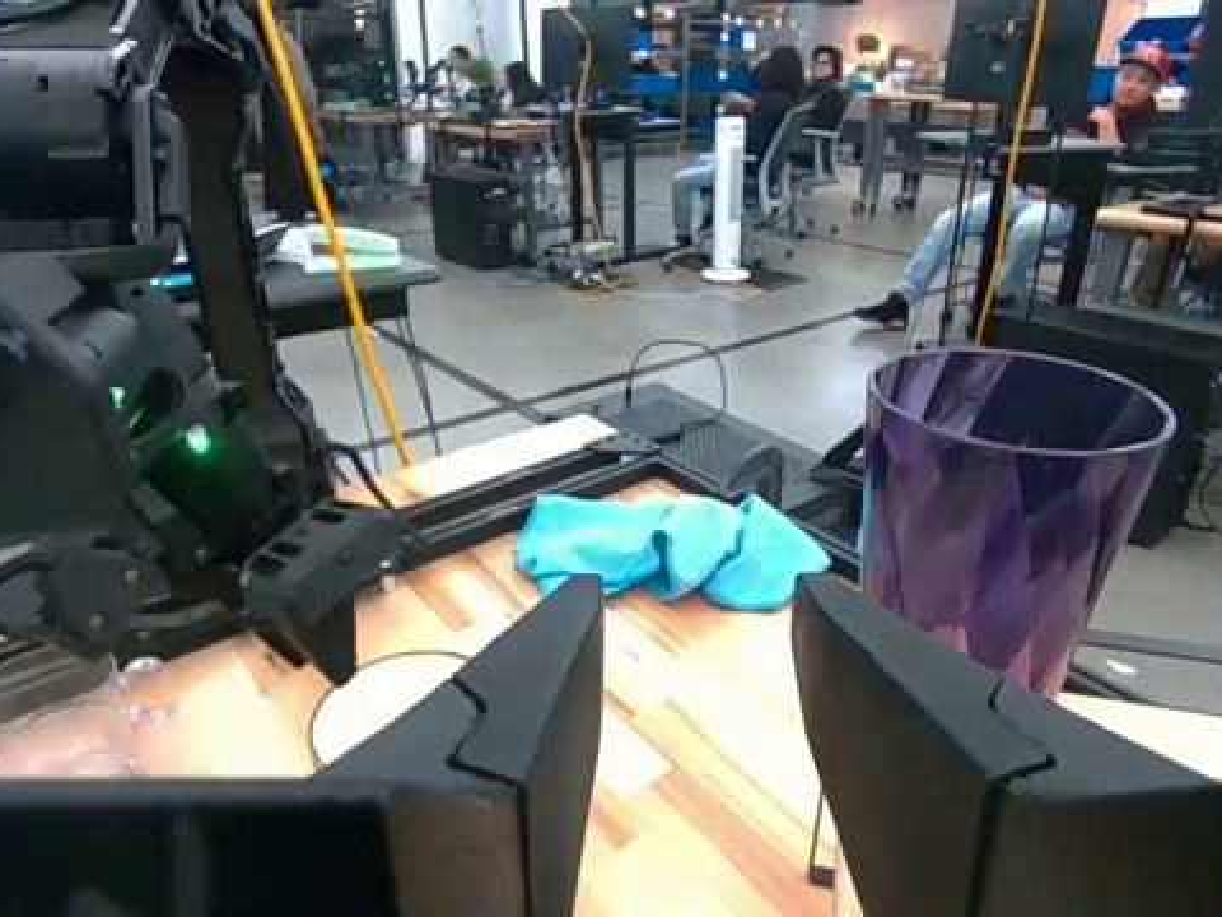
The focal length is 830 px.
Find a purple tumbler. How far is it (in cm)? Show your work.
Position in the image: (1022, 556)
Opposite edges: (865, 440), (1117, 551)
Apparent size = sqrt((1117 - 865)**2 + (551 - 440)**2) = 275 px
Real size ~ 8.1 cm
Depth = focal length * real size / apparent size = 830 * 8.1 / 275 = 24.4 cm
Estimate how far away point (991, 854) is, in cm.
6.2
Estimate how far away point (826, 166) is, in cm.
518.1
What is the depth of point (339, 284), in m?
1.029
